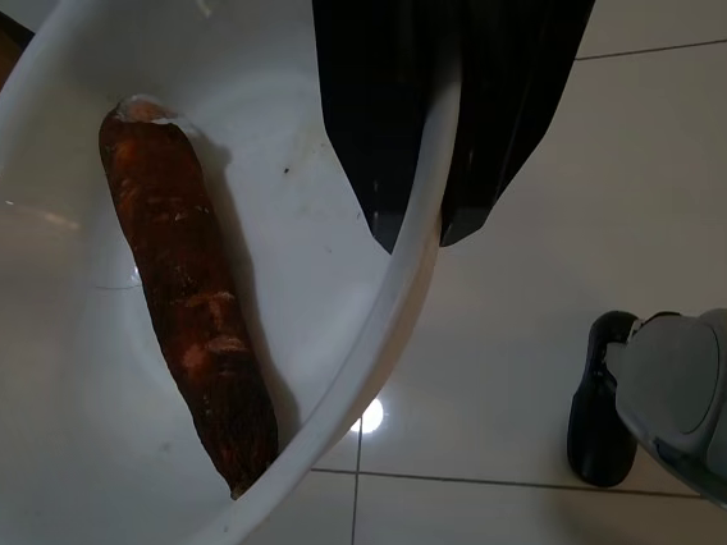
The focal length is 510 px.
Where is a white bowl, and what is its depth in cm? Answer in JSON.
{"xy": [41, 486], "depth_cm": 13.5}
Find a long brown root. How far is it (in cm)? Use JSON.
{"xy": [193, 319], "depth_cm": 12.2}
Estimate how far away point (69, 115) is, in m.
0.17
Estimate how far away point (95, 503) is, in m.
0.13
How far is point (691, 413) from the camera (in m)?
0.26
